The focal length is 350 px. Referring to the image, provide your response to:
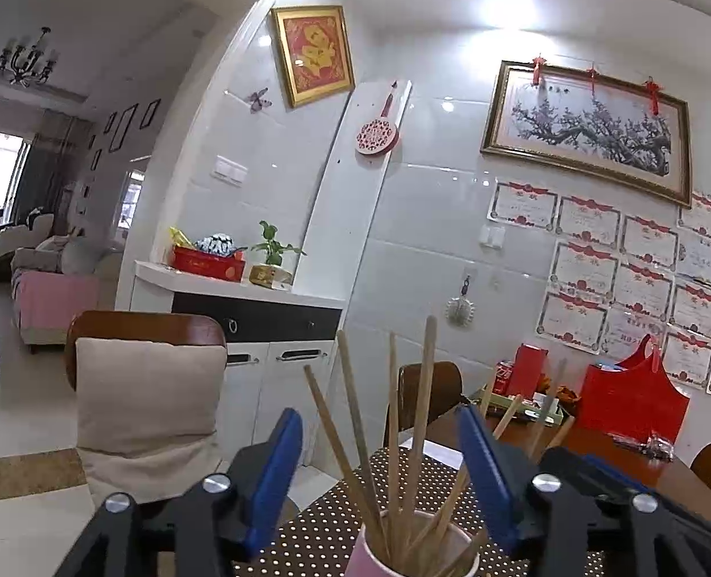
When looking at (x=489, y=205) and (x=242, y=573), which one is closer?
(x=242, y=573)

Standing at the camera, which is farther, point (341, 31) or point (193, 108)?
point (341, 31)

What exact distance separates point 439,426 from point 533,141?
3.984 feet

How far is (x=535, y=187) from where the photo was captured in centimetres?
123.9

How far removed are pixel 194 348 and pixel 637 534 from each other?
81.9 centimetres

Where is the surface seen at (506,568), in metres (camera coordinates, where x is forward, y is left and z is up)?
(0.257, -0.155, -0.289)

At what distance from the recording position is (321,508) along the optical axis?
0.327m

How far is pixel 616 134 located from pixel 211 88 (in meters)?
1.591

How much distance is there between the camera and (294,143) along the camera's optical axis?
1507 mm

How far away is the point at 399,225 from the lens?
4.986 ft

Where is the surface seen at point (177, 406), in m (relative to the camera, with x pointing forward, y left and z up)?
(0.673, 0.395, -0.247)

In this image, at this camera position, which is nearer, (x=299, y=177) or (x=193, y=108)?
(x=193, y=108)

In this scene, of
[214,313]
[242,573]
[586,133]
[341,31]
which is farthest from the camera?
[341,31]

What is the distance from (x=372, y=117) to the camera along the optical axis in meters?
1.617

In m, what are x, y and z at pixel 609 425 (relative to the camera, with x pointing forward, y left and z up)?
(0.850, -0.812, -0.420)

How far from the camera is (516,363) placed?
3.569 feet

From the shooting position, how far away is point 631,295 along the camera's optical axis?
1.008 metres

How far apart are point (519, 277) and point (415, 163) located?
2.251 feet

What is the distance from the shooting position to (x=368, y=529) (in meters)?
0.176

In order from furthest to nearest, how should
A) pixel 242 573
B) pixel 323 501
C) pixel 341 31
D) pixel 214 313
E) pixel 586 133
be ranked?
pixel 341 31 > pixel 586 133 > pixel 214 313 > pixel 323 501 > pixel 242 573

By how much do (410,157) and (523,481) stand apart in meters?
1.613

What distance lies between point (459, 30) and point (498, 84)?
1.639 feet

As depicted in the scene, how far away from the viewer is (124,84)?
273.7 centimetres
